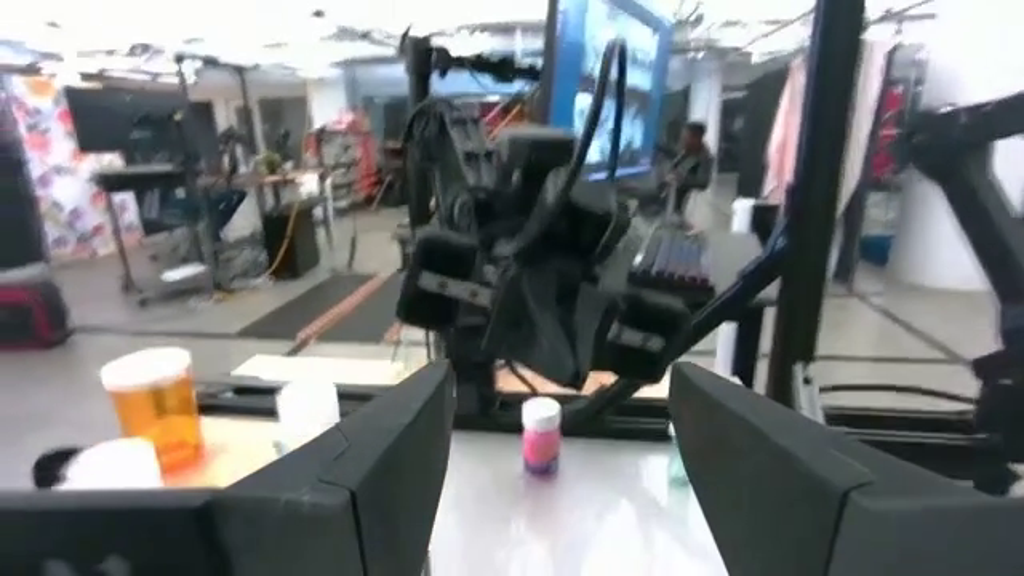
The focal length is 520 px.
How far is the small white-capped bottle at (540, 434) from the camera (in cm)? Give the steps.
Actual span ~ 7.9 cm
Opposite edges: (540, 396), (540, 474)
Span in the image = 474 - 396 = 78 px
Depth = focal length * actual span / span in the image = 520 * 7.9 / 78 = 52.7 cm
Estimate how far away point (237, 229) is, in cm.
395.8
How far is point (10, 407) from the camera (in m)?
2.277
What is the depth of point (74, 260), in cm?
401.5
